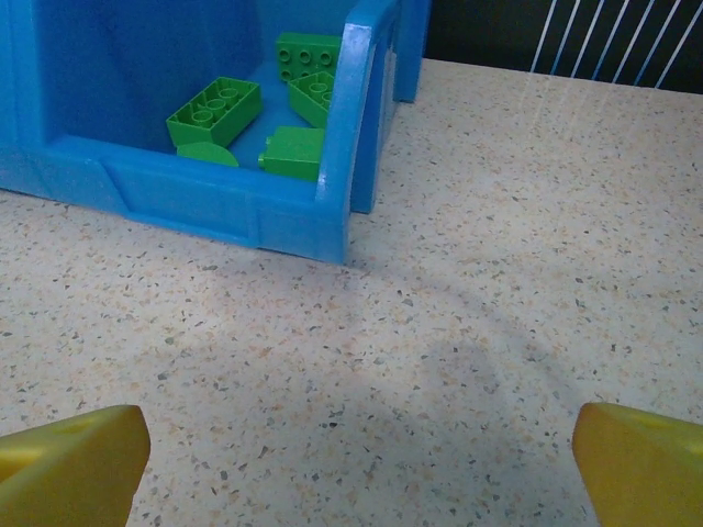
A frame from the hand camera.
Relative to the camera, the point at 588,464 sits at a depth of 8.9 centimeters.
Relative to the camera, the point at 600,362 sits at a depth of 18.8 centimeters.
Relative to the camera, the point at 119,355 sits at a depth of 18.6 centimeters.
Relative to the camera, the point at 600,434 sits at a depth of 8.4 centimeters.
